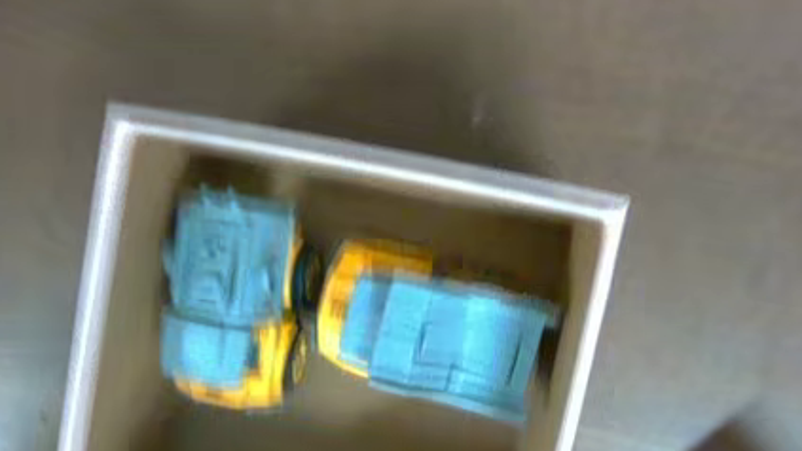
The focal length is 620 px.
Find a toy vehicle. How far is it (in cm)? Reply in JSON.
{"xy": [243, 268], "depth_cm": 26.0}
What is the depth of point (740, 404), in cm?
30.1
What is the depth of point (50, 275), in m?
0.351
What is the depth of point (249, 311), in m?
0.262
